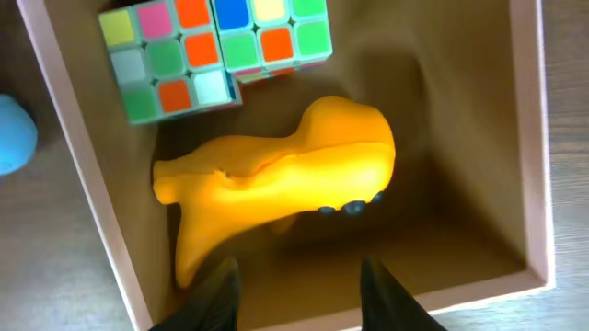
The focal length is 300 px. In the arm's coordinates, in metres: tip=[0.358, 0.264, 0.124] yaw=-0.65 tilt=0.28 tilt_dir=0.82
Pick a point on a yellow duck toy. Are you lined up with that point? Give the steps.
Yellow duck toy: pixel (248, 180)
Going straight down, the gripper lands at: (288, 209)
Offset right in the image ≈ -0.021 m
Offset up in the image ≈ 0.017 m
Image right, in the arm's axes = (cos(yaw), sin(yaw)) = (cos(-0.65), sin(-0.65)) = (0.796, -0.605)
Image up, in the arm's axes = (-sin(yaw), cos(yaw)) = (0.605, 0.796)
Move = offset right * image right + offset up * image up = -0.021 * (0.796, -0.605) + 0.017 * (0.605, 0.796) = (-0.006, 0.026) m
Goal = tip + move = (0.358, 0.264) + (-0.006, 0.026) = (0.352, 0.290) m
Length of the move = sqrt((-0.006)^2 + 0.026^2) = 0.027 m
Lined up (within 0.02 m)? 0.027 >= 0.02, so no
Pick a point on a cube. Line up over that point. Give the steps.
Cube: pixel (199, 44)
Going straight down, the gripper lands at: (288, 209)
Offset right in the image ≈ -0.045 m
Offset up in the image ≈ 0.086 m
Image right, in the arm's axes = (cos(yaw), sin(yaw)) = (cos(-0.65), sin(-0.65)) = (0.796, -0.605)
Image up, in the arm's axes = (-sin(yaw), cos(yaw)) = (0.605, 0.796)
Move = offset right * image right + offset up * image up = -0.045 * (0.796, -0.605) + 0.086 * (0.605, 0.796) = (0.016, 0.096) m
Goal = tip + move = (0.358, 0.264) + (0.016, 0.096) = (0.374, 0.360) m
Length of the move = sqrt(0.016^2 + 0.096^2) = 0.097 m
Lined up to begin with (within 0.02 m)? 0.097 >= 0.02, so no
